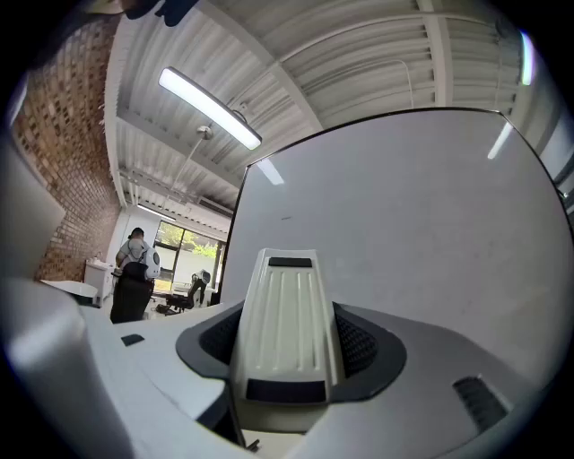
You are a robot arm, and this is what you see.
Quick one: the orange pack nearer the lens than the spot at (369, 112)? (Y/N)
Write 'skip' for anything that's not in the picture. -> skip
